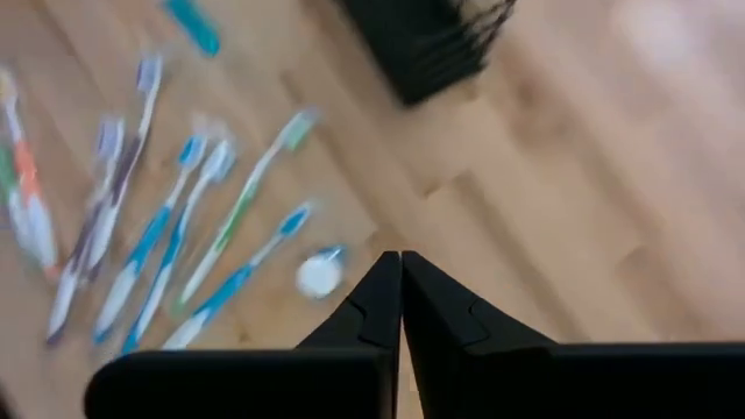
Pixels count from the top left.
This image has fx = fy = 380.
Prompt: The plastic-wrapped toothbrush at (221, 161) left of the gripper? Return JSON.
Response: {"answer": true}

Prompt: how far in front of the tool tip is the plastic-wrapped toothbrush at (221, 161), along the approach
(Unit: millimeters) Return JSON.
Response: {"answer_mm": 204}

